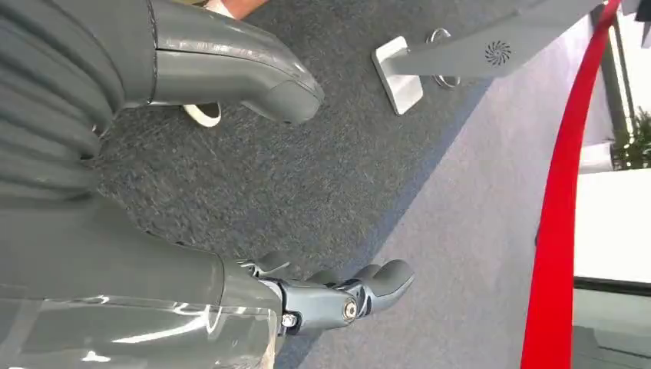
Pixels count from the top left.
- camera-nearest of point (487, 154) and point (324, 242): point (324, 242)
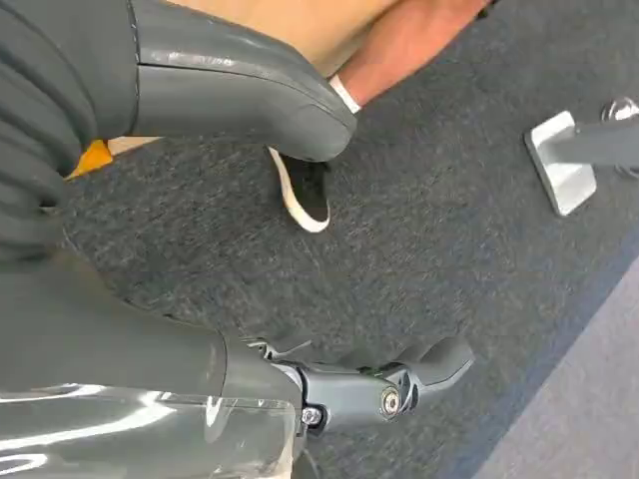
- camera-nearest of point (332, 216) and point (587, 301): point (332, 216)
